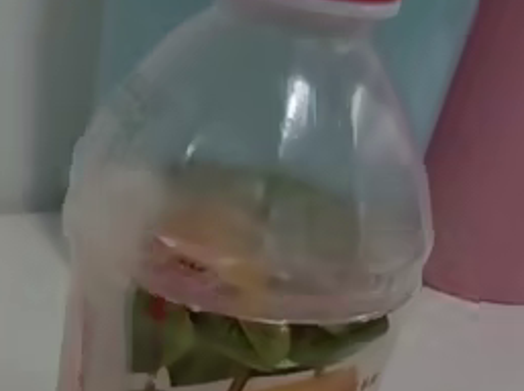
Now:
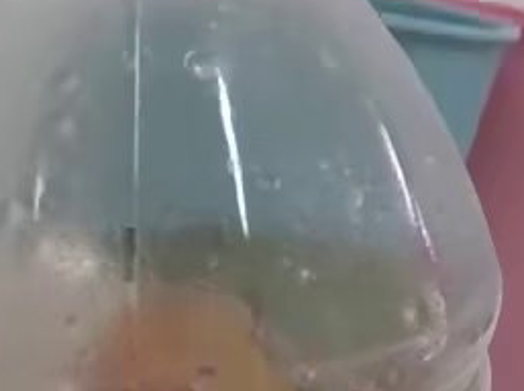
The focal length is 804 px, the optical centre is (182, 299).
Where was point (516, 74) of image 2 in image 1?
out of view
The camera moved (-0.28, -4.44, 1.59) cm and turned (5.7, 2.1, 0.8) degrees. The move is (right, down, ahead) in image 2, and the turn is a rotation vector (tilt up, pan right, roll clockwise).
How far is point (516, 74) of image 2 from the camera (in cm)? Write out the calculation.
Match in image 1: out of view, so can't triangulate
Depth by eye ≈ 34.4 cm
